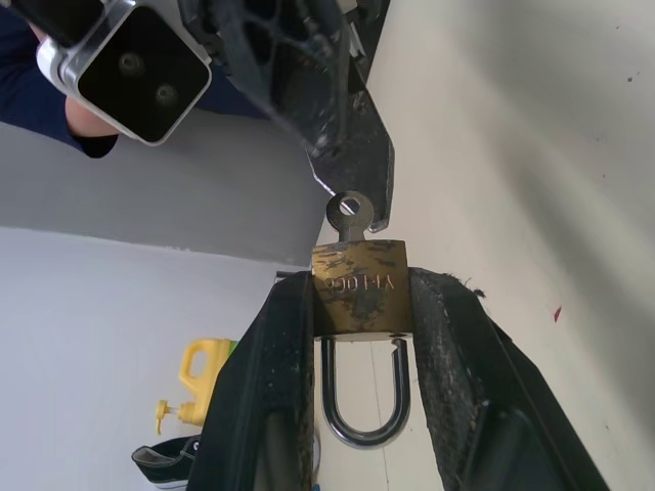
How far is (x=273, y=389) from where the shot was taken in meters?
0.06

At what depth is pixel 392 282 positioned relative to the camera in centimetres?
9.5

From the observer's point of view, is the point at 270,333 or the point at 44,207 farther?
the point at 44,207

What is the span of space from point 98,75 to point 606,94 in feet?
0.63

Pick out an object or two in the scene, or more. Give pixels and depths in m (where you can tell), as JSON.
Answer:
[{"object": "brass padlock", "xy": [360, 292], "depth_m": 0.095}, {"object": "silvery shackle", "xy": [365, 409]}, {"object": "key", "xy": [350, 212], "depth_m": 0.118}]

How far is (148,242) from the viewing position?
0.87 metres

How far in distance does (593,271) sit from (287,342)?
139 millimetres

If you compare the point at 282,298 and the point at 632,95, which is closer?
the point at 282,298

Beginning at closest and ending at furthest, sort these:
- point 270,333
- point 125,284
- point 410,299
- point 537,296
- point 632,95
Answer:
point 270,333 → point 410,299 → point 632,95 → point 537,296 → point 125,284

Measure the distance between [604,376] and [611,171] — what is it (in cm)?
7.7

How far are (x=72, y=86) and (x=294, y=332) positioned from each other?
131 millimetres

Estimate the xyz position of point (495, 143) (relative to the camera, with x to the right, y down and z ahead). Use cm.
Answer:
(9.7, -6.0, 23.0)

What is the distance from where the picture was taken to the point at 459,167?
26.9cm

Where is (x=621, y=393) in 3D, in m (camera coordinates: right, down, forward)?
(0.101, 0.050, 0.137)

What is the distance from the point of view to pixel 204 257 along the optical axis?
89.5cm

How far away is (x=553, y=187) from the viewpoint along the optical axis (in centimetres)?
18.1

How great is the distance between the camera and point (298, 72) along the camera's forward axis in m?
0.08

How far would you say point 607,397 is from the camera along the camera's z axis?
142mm
